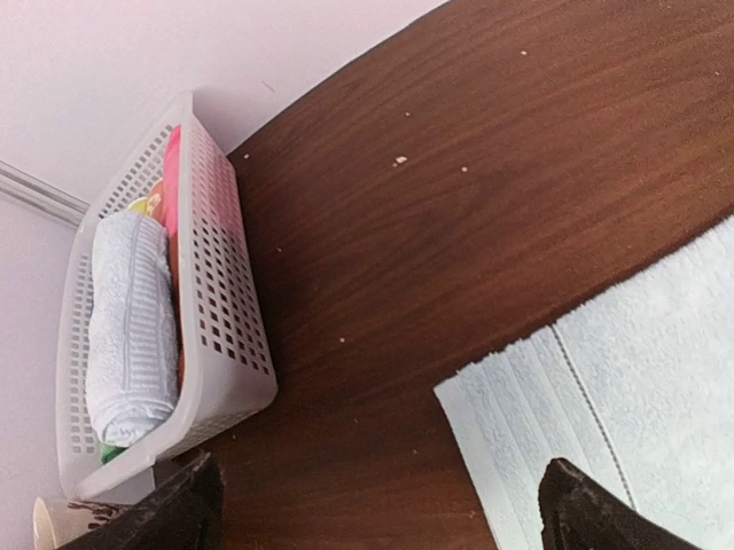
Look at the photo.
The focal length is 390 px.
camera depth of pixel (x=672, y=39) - 19.2cm
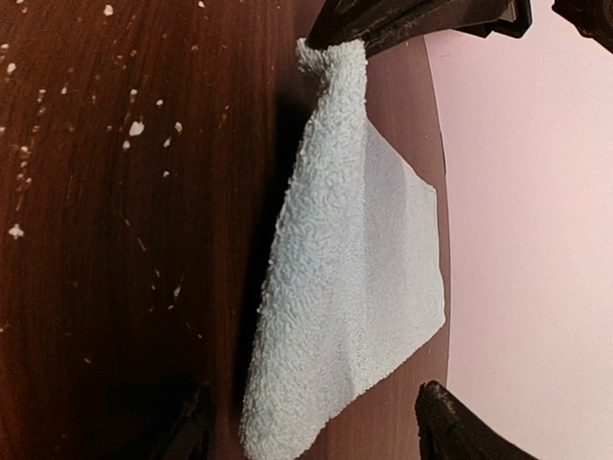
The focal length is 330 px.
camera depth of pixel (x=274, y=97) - 13.7cm
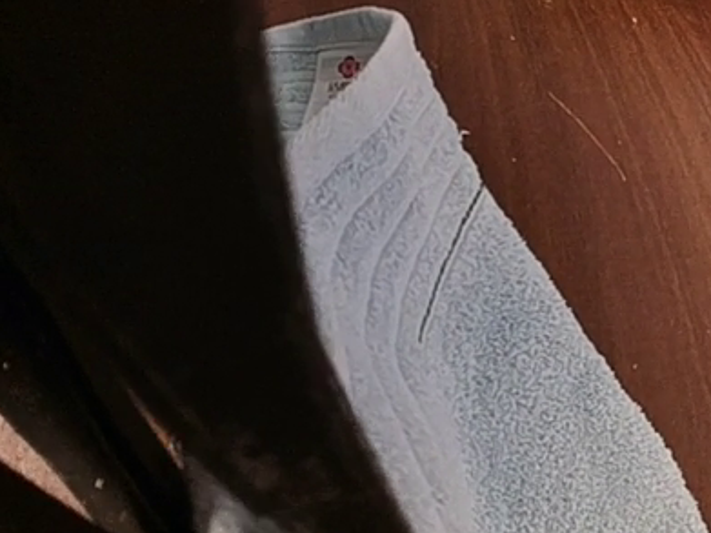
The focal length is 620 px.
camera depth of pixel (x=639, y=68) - 29.3cm
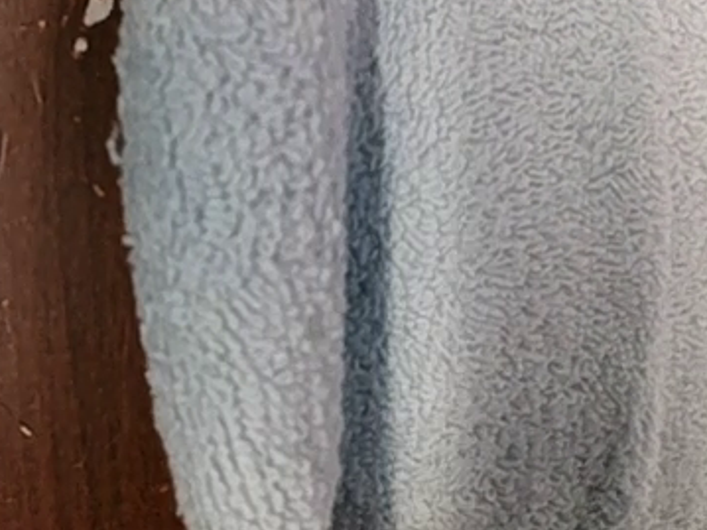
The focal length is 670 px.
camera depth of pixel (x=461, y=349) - 9.0cm
